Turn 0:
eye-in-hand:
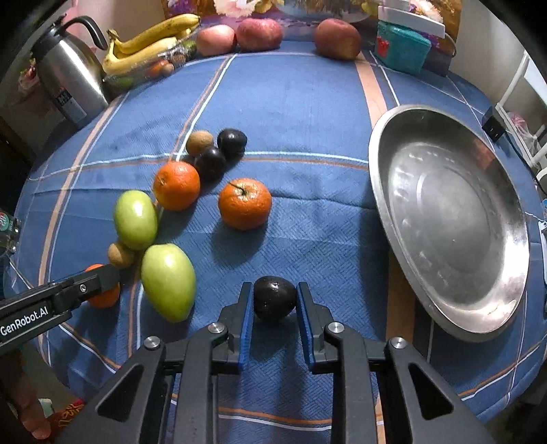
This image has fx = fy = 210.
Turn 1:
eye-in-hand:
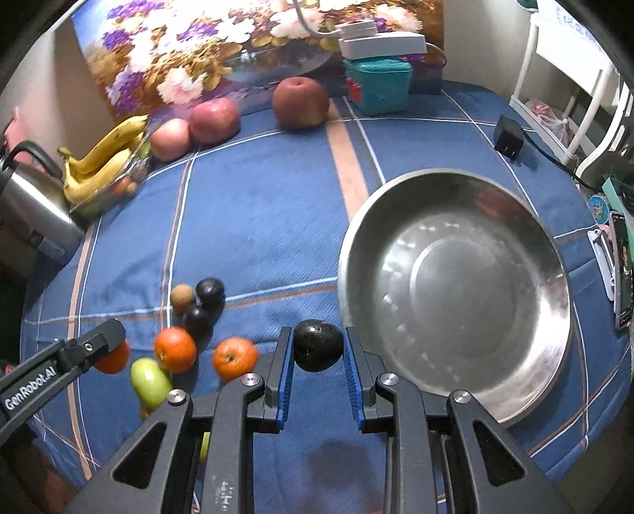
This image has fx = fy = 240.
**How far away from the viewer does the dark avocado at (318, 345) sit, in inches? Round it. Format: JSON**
{"result_in": 4}

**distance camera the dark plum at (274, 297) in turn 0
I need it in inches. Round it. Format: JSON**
{"result_in": 4}

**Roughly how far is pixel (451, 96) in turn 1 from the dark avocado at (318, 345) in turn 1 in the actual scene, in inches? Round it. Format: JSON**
{"result_in": 19}

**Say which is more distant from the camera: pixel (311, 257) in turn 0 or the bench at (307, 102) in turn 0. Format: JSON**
{"result": "bench at (307, 102) in turn 0"}

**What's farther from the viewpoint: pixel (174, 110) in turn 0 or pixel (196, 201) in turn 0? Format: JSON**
{"result": "pixel (174, 110) in turn 0"}

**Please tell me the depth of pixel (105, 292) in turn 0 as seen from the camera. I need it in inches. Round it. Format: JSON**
{"result_in": 5}

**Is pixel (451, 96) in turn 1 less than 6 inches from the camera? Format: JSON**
{"result": false}

